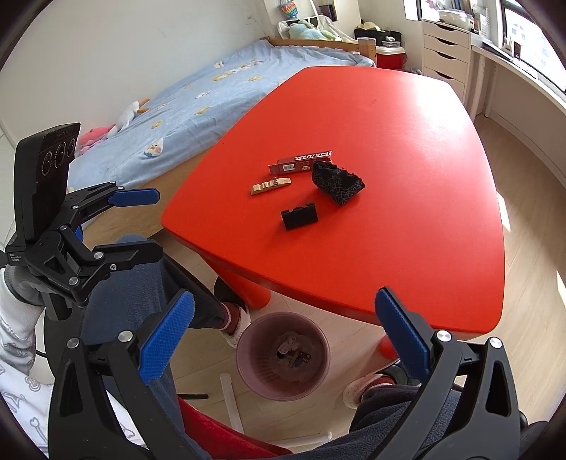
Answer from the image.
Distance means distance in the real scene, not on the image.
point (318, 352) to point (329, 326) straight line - 0.10 meters
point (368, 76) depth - 0.49 meters
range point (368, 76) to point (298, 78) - 0.22 meters
